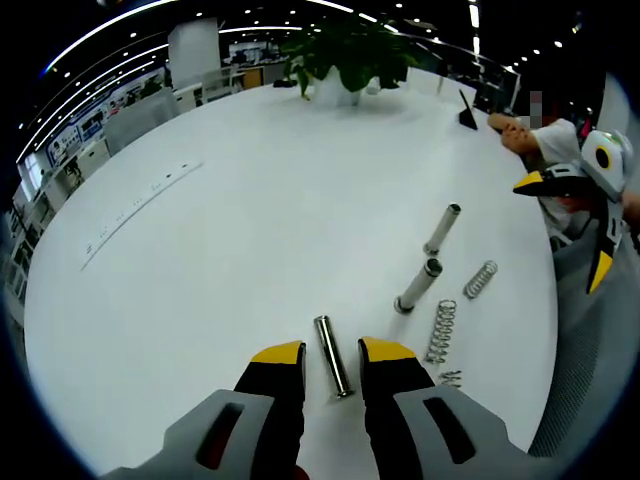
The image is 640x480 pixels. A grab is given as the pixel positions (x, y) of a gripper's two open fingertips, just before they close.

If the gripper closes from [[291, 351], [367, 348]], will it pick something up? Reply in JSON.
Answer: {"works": true}

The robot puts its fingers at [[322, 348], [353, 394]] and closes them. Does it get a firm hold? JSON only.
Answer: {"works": false, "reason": "finger_hits_object"}

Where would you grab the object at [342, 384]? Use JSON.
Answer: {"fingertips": [[310, 362], [354, 350]]}

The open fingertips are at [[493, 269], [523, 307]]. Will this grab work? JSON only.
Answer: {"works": false, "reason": "finger_hits_object"}

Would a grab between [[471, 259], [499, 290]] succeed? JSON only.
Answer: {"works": true}

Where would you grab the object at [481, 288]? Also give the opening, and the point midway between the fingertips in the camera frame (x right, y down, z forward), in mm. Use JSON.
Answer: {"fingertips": [[465, 252], [500, 300]], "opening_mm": 67, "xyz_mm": [160, 34, 176]}

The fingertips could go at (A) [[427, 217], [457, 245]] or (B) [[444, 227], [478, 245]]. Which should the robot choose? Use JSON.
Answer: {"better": "A", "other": "finger_hits_object"}

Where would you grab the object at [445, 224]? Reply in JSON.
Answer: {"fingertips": [[424, 217], [459, 246]]}

